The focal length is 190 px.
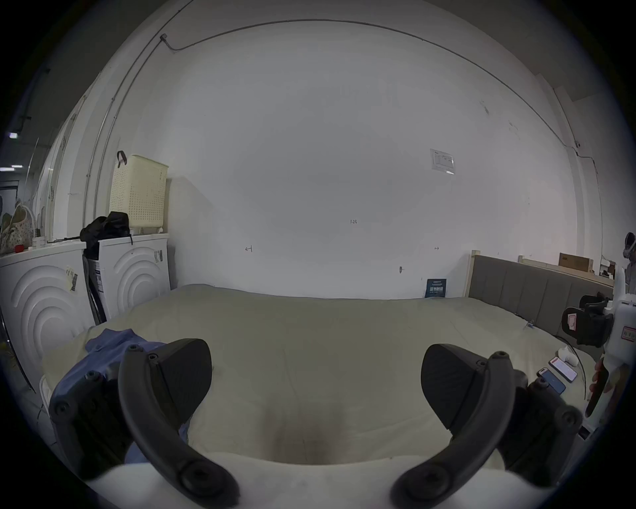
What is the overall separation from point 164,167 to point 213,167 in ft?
1.306

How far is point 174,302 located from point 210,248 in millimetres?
465

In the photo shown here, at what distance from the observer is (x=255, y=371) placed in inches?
16.79

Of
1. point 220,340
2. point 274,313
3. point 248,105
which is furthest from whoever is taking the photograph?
point 248,105

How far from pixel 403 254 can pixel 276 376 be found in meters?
1.023

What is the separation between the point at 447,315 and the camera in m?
0.786

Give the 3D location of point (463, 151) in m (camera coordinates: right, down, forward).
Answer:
(1.137, -0.819, 1.039)

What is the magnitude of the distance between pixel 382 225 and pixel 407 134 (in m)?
0.699

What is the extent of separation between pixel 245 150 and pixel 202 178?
0.358 metres

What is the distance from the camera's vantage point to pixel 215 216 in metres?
1.105

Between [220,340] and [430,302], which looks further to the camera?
[430,302]

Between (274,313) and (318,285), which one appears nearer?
(274,313)

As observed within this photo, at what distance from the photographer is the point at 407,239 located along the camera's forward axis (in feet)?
3.681

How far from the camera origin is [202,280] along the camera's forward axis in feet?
3.798

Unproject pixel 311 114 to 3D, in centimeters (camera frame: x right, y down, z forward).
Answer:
(-4.4, -93.1, 101.4)

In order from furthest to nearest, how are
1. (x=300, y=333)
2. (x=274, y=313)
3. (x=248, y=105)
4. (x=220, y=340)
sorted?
(x=248, y=105) > (x=274, y=313) > (x=300, y=333) > (x=220, y=340)

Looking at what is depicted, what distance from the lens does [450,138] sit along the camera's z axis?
40.52 inches

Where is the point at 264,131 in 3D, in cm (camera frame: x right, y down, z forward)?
(-35.2, -81.5, 102.8)

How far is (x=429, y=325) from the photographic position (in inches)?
28.05

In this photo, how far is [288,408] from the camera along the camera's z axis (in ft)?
1.041

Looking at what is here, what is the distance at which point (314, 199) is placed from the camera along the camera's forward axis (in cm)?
109.0

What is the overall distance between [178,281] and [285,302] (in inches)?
35.54

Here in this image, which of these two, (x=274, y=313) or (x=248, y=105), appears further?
(x=248, y=105)
